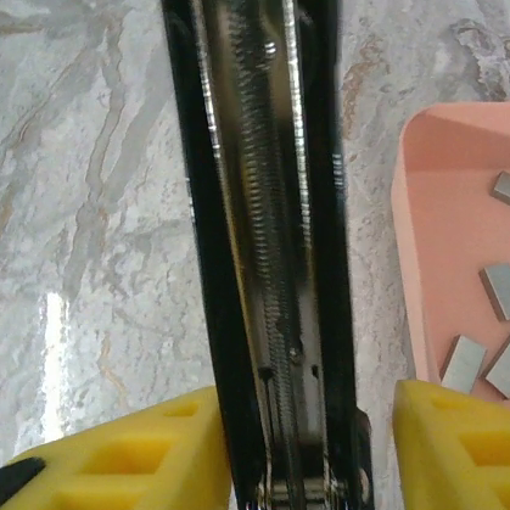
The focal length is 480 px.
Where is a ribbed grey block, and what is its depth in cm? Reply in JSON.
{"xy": [468, 353], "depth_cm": 19.1}
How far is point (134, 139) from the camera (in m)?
0.225
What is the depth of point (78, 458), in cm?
6.5
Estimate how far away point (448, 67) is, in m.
0.258
